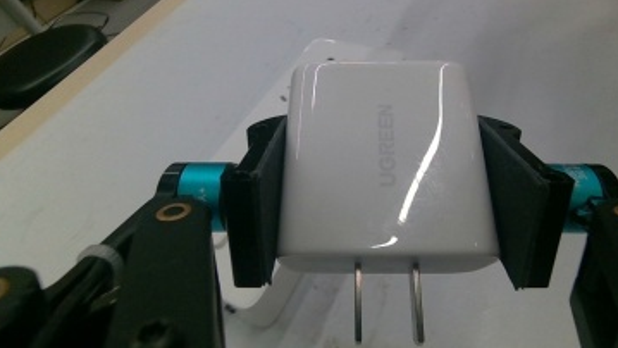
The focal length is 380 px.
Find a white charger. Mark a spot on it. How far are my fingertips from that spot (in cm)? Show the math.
Where the fingertips would meet: at (378, 166), depth ~ 11.4 cm
White charger: at (388, 212), depth ~ 9.0 cm
Ahead = object depth - fingertip depth = 9.0 - 11.4 = -2.4 cm
Right of the fingertips ~ 0.0 cm
Down from the fingertips ~ 1.0 cm
Straight-line distance = sqrt(ahead**2 + right**2 + down**2) = sqrt((-2.4)**2 + 0.0**2 + 1.0**2) = 2.6 cm
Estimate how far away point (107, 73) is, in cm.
40.4
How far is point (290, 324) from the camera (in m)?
0.201
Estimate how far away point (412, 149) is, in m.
0.096
